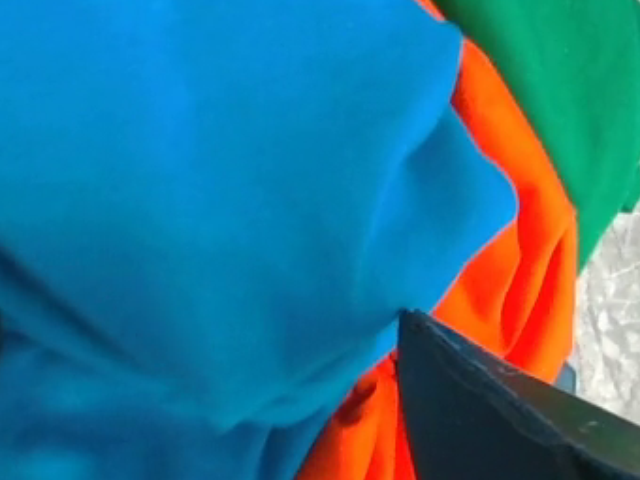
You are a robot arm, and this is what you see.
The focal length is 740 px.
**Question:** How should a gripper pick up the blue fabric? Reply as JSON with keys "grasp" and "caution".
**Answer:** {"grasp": "Pinch a raised fold or a free edge, then lift slowly.", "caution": "Avoid catching the orange fabric underneath."}

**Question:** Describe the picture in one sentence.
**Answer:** A close-up of crumpled blue, orange and green fabric, with a dark gripper-like part at the lower right and a pale mottled surface at the right edge.

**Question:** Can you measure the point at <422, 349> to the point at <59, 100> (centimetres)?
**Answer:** 7.7 centimetres

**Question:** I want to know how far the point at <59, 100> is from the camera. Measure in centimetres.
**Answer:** 12.3 centimetres

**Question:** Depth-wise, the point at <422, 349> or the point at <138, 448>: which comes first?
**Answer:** the point at <422, 349>

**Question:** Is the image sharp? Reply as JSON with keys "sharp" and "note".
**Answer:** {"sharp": false, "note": "The picture is soft and somewhat blurry, with little fine detail."}

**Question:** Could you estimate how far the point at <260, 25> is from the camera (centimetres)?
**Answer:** 13.7 centimetres

